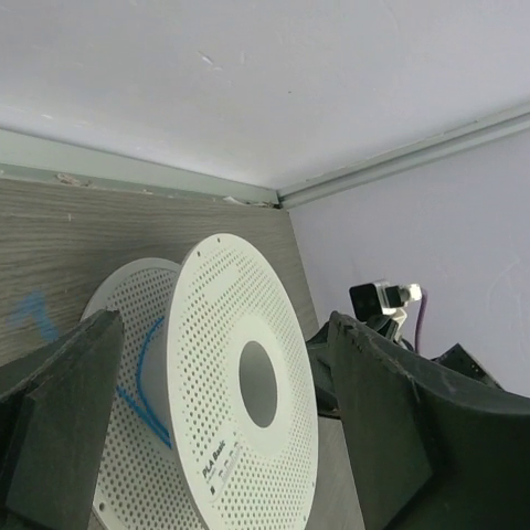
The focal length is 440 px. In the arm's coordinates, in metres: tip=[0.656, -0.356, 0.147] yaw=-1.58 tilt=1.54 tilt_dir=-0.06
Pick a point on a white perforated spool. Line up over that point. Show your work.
White perforated spool: at (231, 304)
Where the gripper would land: (9, 384)
Offset right in the image: about 0.083 m
Offset up in the image: about 0.065 m
Image right, in the arm's axes = (cos(yaw), sin(yaw)) = (cos(-1.58), sin(-1.58)) = (-0.009, -1.000)
Image up, in the arm's axes = (-sin(yaw), cos(yaw)) = (1.000, -0.009)
Move = offset right * image right + offset up * image up = 0.083 * (-0.009, -1.000) + 0.065 * (1.000, -0.009) = (0.064, -0.084) m
Goal = tip + move = (0.656, -0.356) + (0.064, -0.084) = (0.720, -0.440) m
Distance to move = sqrt(0.064^2 + (-0.084)^2) = 0.106 m
Lined up already (within 0.02 m)? 0.106 >= 0.02, so no
